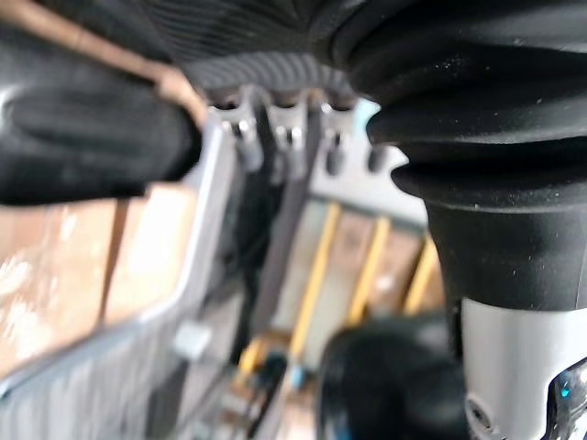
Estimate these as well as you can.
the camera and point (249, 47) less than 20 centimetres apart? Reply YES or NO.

YES.

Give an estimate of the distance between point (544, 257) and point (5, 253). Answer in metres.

About 0.360 metres.

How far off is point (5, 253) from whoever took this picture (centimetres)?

About 23.8 centimetres.

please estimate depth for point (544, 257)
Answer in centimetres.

About 6.7 centimetres.

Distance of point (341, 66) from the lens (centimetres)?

About 7.3 centimetres.

